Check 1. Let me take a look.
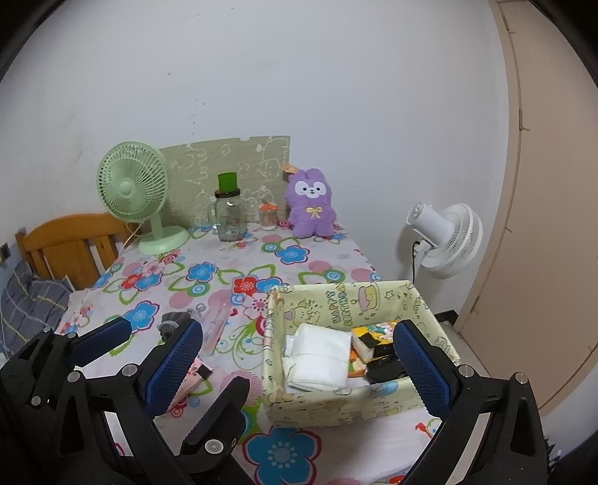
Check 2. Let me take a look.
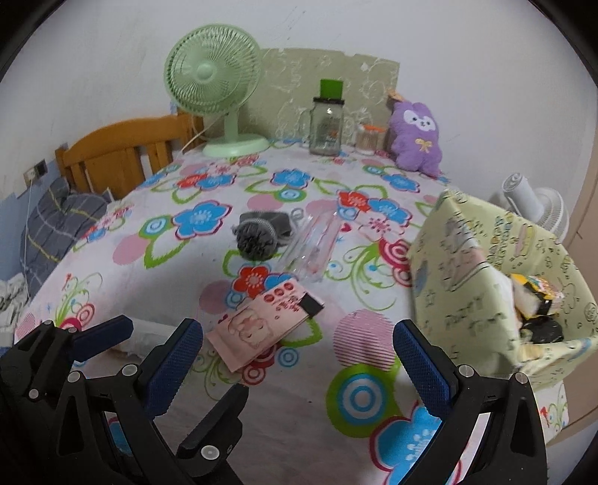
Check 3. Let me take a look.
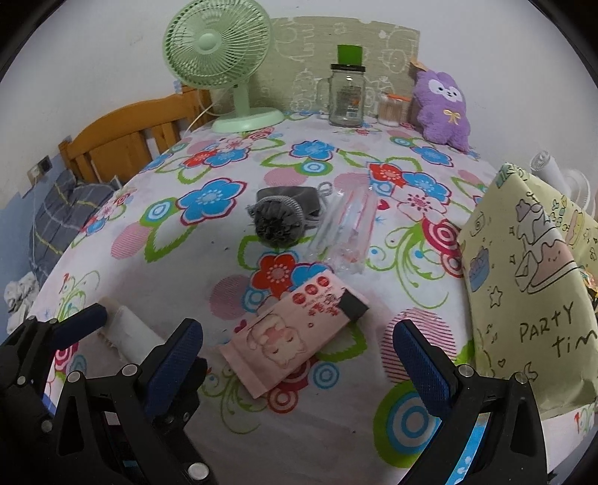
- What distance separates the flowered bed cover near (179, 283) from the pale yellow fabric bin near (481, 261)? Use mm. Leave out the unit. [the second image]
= 245
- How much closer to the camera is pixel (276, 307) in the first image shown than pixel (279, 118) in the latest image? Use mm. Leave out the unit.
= 179
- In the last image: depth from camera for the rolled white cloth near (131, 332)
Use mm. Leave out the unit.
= 122
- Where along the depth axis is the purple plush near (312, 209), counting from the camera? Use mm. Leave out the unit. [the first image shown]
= 624
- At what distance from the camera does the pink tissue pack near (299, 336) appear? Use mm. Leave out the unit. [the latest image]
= 128
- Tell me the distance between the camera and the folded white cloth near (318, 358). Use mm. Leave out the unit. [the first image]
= 239
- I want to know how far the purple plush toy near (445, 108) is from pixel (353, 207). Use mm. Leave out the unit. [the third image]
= 410
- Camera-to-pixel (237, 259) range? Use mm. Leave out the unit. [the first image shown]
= 541
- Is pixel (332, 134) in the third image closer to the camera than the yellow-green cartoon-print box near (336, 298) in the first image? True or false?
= False
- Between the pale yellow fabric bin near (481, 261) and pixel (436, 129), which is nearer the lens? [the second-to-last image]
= pale yellow fabric bin near (481, 261)
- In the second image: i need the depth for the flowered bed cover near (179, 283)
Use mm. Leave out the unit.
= 206
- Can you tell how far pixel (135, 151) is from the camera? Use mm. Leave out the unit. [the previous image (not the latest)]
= 628
